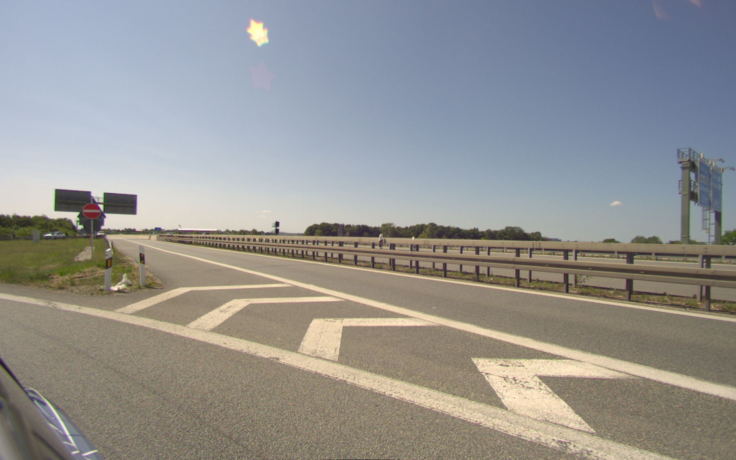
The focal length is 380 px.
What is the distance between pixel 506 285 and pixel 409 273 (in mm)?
3953

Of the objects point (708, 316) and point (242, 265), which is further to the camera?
point (242, 265)

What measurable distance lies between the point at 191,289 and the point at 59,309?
2659 mm

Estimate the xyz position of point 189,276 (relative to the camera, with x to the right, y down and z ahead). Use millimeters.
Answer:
(-5422, 1469, 11968)

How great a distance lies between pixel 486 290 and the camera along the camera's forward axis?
9115 mm

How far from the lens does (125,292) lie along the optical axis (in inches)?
366

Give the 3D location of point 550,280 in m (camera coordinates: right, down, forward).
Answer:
(6.21, 1.65, 12.61)

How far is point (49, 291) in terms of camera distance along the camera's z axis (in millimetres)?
10021

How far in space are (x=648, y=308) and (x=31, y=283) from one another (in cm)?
1625

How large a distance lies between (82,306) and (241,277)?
442 centimetres

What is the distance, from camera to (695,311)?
6.51 metres

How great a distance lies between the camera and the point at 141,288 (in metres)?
9.91

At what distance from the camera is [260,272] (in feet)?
43.7

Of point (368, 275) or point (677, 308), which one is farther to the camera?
point (368, 275)

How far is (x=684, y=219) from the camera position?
36097 millimetres

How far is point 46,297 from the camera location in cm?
898

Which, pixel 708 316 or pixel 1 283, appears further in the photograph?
pixel 1 283

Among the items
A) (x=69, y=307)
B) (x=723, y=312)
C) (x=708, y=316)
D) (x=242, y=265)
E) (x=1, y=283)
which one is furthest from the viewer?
(x=242, y=265)

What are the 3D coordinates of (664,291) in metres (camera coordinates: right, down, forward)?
(7.97, 1.61, 10.10)

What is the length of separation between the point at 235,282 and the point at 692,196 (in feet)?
143

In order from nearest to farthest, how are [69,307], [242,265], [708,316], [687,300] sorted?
[708,316] < [69,307] < [687,300] < [242,265]

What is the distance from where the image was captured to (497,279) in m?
11.9

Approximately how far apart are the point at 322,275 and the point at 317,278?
0.66 meters
